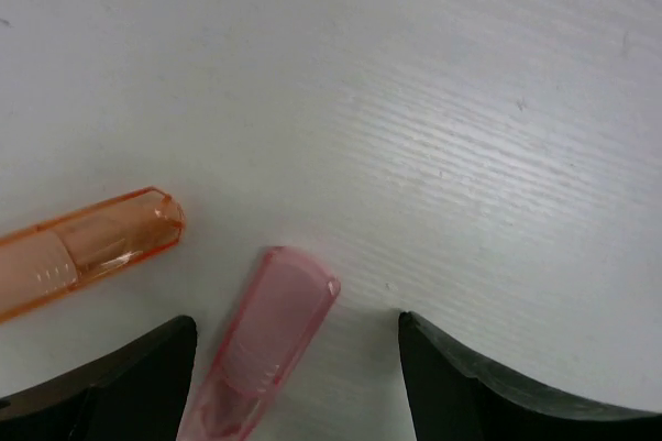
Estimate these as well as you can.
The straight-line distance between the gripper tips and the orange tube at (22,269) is 9 centimeters.
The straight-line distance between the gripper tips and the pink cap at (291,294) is 1 centimeter.
